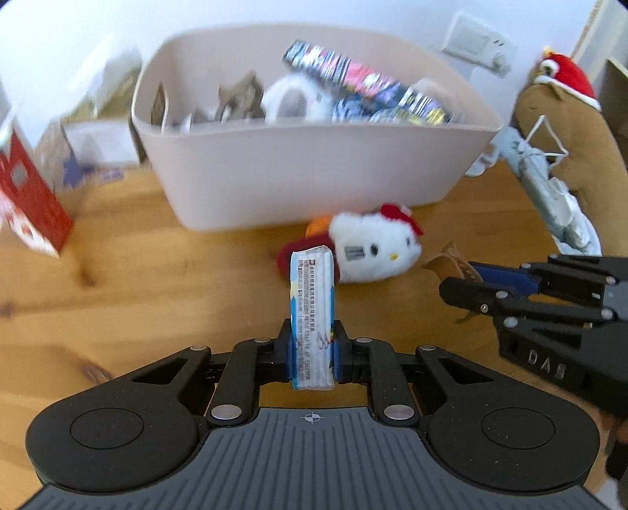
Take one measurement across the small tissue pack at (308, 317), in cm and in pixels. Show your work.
Real size ≈ 1.8 cm
Edge pixels: (291, 318), (333, 317)
Size in pixels = √((333 − 291)² + (318 − 317)²) = 42 px
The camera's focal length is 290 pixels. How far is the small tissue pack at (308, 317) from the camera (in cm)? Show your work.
Depth = focal length × real size ÷ size in pixels = 290 × 1.8 ÷ 42 = 12.4 cm
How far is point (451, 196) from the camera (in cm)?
27.9
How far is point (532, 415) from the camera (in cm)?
4.8
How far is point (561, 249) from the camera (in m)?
0.294
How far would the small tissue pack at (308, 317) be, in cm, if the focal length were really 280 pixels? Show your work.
Depth = focal length × real size ÷ size in pixels = 280 × 1.8 ÷ 42 = 12.0 cm
